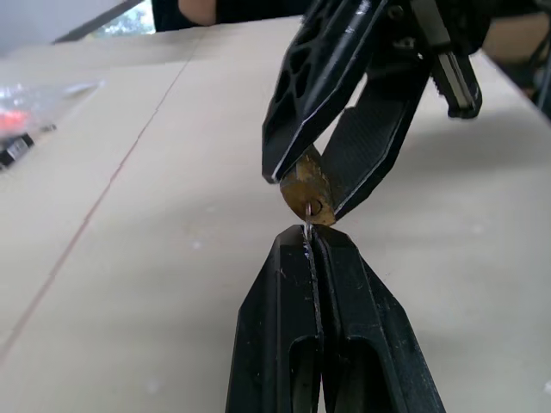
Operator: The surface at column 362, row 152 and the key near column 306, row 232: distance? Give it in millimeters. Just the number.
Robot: 40
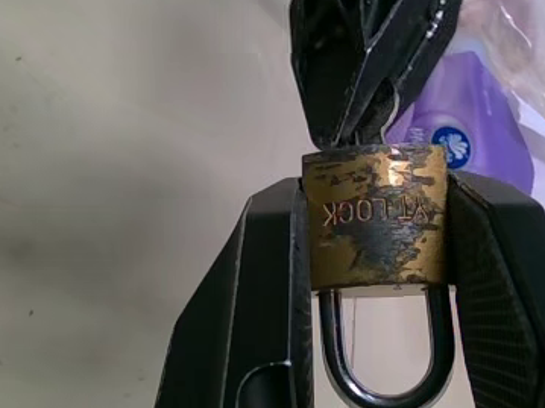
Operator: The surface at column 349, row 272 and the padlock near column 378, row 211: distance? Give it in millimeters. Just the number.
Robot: 10
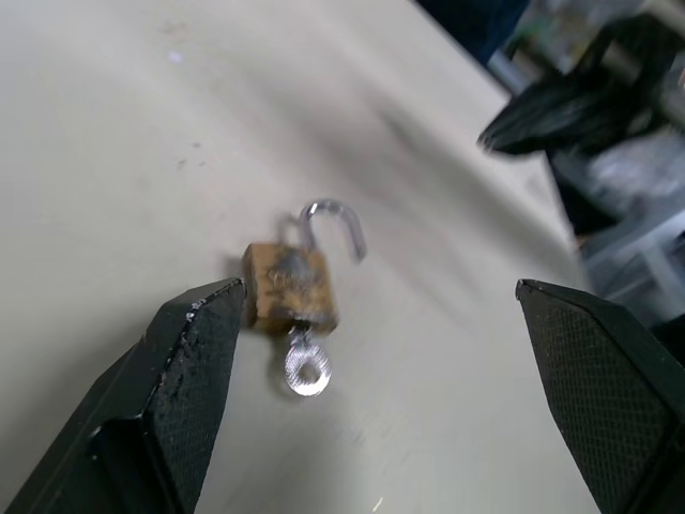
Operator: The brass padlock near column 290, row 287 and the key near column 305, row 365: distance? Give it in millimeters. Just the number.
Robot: 21
